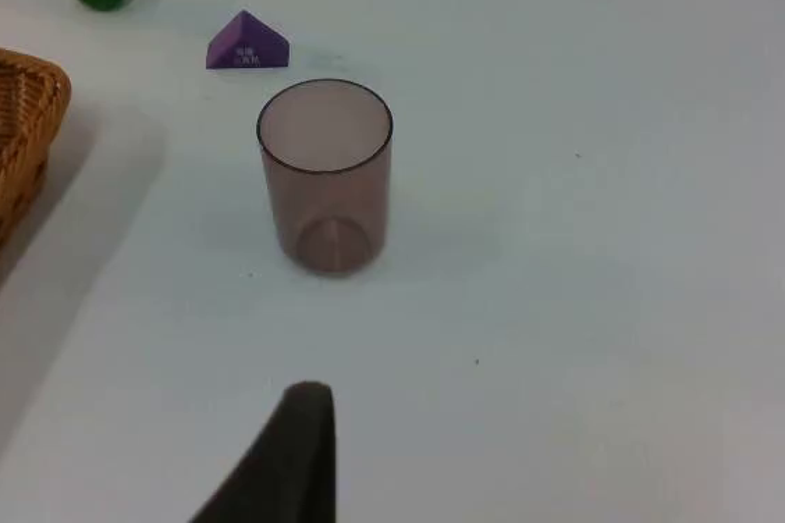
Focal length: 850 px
the purple block located at <248, 43> vs the cup located at <322, 130> nearer ... cup
the purple block located at <248, 43> width, estimated (millimetres) ... 51
the cup located at <322, 130> overall length (millimetres) ... 106
the cup located at <322, 130> measured width (millimetres) ... 62
the purple block located at <248, 43> to the cup located at <322, 130> dist (millimetres) ... 156
